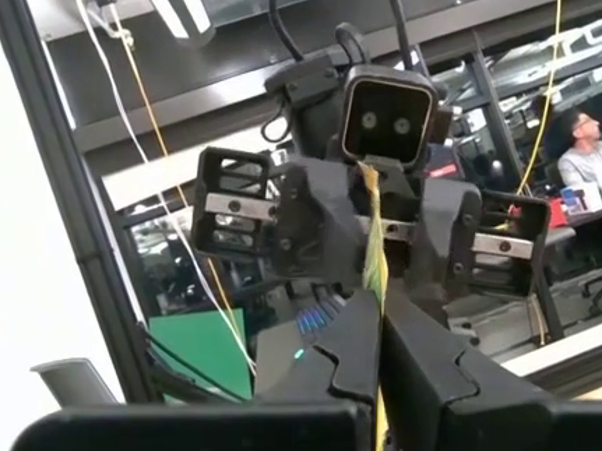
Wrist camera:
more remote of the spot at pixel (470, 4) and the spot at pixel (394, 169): The spot at pixel (470, 4).
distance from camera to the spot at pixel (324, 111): 301 mm.
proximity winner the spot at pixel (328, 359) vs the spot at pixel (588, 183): The spot at pixel (328, 359).
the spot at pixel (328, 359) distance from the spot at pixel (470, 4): 3874 mm.
